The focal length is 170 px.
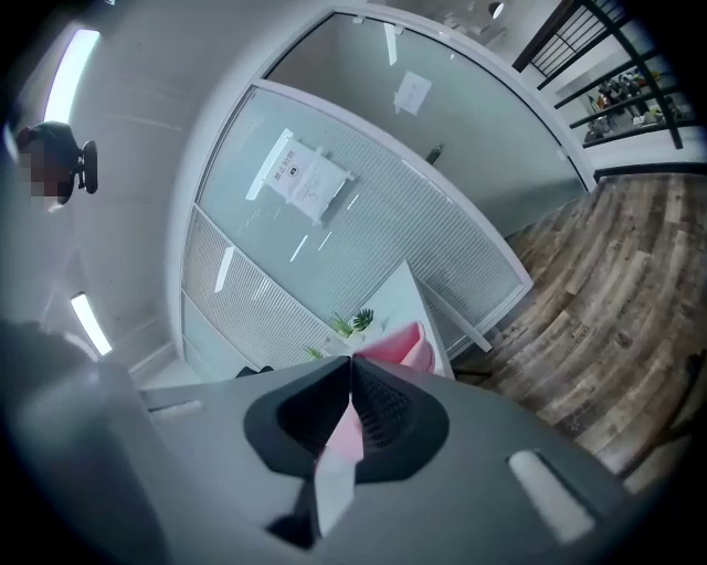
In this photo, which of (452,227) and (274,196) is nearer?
(452,227)

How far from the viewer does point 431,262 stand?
33.73 inches

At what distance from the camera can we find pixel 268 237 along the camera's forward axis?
102.3 centimetres

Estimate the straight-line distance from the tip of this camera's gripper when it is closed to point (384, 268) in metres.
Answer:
0.84

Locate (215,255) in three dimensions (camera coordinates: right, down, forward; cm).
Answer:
(-117.0, -17.6, 117.7)

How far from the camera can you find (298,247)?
1.00 metres

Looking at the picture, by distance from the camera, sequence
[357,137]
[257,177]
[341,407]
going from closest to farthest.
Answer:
[341,407] < [357,137] < [257,177]

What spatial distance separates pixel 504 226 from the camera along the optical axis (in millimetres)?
1152

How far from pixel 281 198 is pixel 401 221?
726 mm

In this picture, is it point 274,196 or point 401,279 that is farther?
point 274,196

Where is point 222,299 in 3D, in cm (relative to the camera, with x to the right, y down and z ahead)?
(-122.3, 21.9, 131.6)

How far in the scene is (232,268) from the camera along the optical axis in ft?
3.83

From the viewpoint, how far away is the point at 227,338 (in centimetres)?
149.4

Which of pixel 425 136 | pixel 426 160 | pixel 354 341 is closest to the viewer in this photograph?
pixel 354 341

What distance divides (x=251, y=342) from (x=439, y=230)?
1.78 meters

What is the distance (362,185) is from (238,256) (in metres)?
1.03

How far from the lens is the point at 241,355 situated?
152.0 cm

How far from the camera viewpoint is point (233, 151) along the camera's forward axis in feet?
2.89

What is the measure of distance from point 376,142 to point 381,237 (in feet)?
1.68

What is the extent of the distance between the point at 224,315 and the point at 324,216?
1.39m

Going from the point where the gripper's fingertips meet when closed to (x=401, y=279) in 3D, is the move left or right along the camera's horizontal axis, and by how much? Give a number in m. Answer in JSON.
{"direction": "right", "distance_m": 0.190}

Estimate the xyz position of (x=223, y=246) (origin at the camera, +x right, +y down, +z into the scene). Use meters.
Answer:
(-1.040, -0.236, 1.127)

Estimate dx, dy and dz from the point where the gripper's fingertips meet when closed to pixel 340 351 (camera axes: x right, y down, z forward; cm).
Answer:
(-4.1, 22.3, 47.2)

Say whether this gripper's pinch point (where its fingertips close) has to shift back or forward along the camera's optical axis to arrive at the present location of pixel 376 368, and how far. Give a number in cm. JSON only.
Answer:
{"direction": "back", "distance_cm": 2.2}

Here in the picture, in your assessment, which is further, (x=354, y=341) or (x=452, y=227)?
(x=452, y=227)

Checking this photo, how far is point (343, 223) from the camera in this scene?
2.948 feet

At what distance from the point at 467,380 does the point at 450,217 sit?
34.78 inches
